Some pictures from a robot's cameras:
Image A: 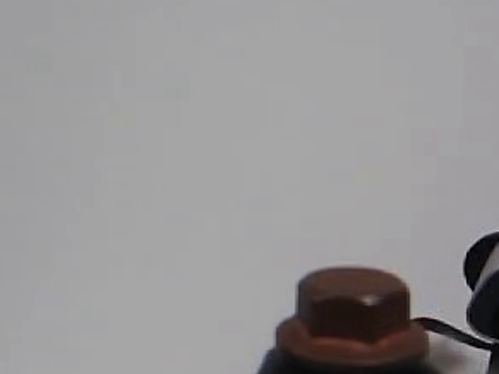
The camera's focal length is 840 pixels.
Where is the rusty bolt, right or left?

Right.

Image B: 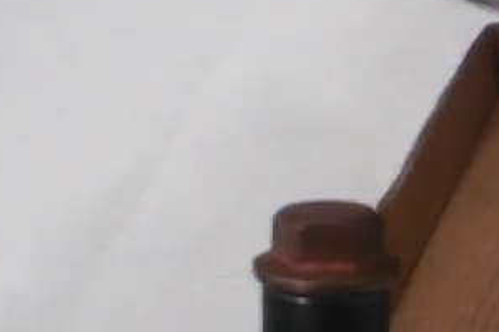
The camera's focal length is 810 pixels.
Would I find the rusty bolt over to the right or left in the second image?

Right.

